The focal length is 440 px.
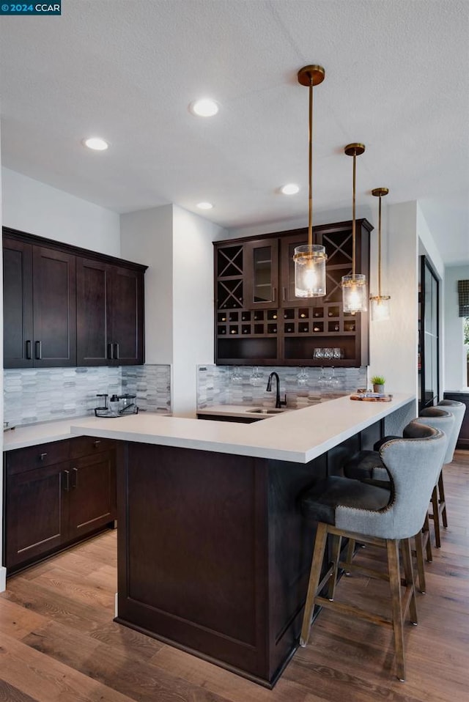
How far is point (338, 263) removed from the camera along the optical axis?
4.55m

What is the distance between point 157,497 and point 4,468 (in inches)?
48.2

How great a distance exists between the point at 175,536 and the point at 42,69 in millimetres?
2467

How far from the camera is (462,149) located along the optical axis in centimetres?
314

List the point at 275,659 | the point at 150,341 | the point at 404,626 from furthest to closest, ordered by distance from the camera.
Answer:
the point at 150,341 > the point at 404,626 > the point at 275,659

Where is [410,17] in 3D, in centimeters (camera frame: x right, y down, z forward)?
(77, -147, 192)

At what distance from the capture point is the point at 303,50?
2.12 meters

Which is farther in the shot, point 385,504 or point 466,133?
point 466,133

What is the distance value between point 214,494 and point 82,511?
5.81ft

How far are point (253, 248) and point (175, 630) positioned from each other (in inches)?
143

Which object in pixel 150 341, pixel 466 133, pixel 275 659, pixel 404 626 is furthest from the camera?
pixel 150 341

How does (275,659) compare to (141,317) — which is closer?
(275,659)

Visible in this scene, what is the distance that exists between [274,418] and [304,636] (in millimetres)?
1101

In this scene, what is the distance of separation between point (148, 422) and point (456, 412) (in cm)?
207

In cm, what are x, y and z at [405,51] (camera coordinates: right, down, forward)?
(83, -146, 213)

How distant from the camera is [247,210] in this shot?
4531mm

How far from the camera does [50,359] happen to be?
135 inches

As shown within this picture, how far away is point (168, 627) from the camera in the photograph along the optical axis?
216cm

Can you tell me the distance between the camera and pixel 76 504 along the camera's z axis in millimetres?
3273

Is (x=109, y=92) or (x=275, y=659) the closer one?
(x=275, y=659)

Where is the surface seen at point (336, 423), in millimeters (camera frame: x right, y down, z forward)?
(562, 397, 2402)

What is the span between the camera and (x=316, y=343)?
480 cm

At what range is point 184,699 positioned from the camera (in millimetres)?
1779
